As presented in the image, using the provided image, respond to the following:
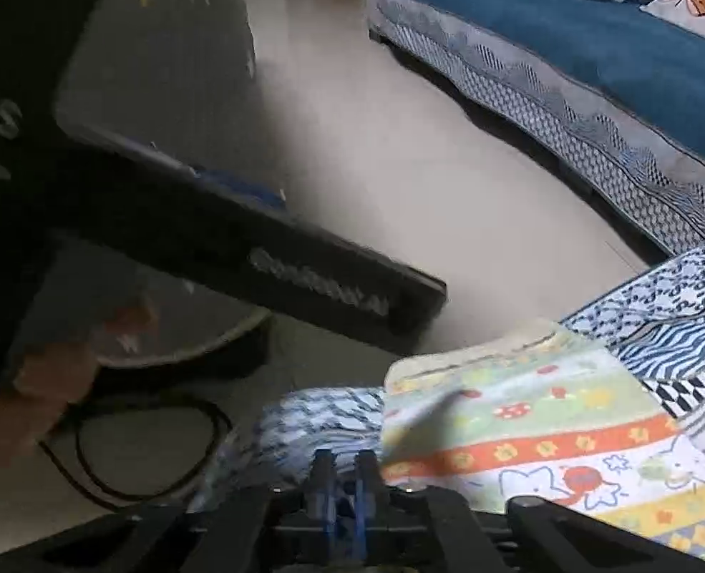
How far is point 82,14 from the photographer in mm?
87

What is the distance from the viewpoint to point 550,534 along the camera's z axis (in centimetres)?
7.5

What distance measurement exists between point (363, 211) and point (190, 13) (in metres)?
0.627

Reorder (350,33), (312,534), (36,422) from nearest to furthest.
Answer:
(312,534)
(36,422)
(350,33)

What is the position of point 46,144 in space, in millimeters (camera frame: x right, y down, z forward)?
(-63, -31, 95)

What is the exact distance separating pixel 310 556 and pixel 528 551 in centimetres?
3.9

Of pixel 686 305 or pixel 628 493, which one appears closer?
pixel 628 493

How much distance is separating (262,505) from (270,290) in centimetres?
5.5

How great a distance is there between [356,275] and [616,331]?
0.631ft

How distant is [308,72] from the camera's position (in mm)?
1627

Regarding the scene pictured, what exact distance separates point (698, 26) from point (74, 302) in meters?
1.390

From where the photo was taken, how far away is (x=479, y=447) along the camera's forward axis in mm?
174

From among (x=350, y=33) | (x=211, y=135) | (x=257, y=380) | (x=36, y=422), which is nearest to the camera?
(x=36, y=422)

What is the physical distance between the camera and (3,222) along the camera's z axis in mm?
101

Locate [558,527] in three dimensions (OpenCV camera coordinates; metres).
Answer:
(0.035, 0.040, 0.078)

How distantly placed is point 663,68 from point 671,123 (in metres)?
0.107

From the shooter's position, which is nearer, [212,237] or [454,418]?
[212,237]

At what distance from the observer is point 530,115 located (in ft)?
3.367

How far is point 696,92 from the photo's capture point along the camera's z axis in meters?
0.637

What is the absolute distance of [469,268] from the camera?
0.827 meters

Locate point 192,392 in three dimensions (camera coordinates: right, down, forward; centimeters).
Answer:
(-19.9, 13.0, 63.2)

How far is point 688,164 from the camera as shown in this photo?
660 millimetres
